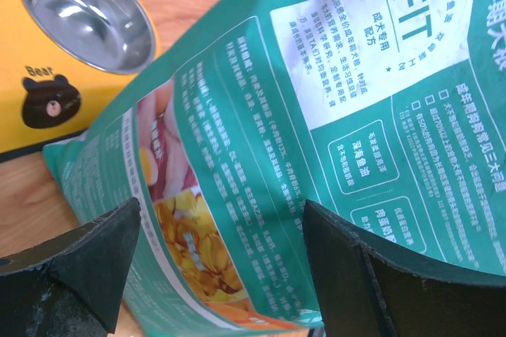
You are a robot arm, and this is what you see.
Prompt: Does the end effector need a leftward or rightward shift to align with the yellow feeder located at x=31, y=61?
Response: Looks like left.

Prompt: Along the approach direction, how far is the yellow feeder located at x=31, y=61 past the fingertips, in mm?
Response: 137 mm ahead.

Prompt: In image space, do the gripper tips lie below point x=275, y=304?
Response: No.

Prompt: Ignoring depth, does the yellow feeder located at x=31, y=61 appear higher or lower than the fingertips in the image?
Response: In the image, the yellow feeder located at x=31, y=61 appears higher than the fingertips.

